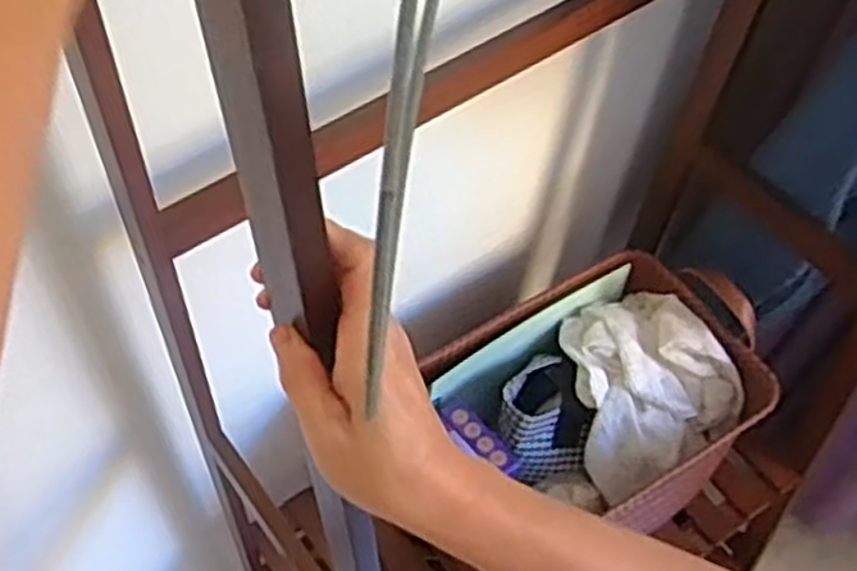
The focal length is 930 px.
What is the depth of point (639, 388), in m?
1.054
